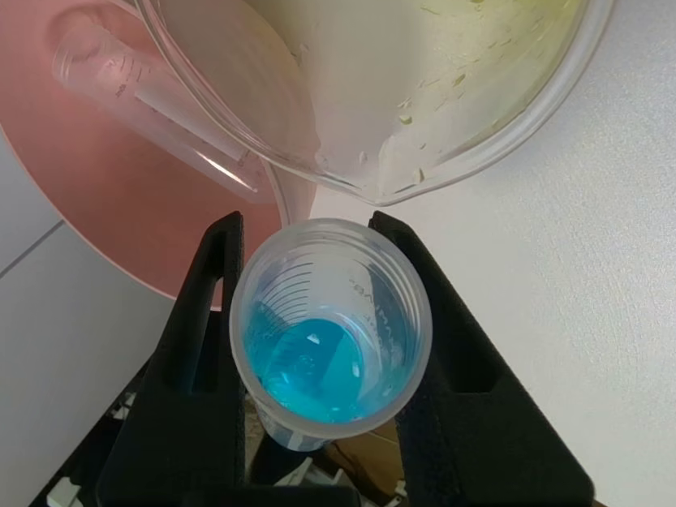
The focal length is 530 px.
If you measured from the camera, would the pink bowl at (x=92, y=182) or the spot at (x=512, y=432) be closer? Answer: The spot at (x=512, y=432).
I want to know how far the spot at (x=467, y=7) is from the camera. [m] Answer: Approximately 0.181 m.
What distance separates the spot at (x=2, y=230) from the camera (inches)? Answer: Approximately 12.9 in.
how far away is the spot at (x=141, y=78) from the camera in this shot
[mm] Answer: Approximately 206 mm.
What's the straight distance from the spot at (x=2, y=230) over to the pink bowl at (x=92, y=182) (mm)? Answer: Approximately 129 mm.
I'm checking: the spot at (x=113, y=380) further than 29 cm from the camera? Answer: Yes.
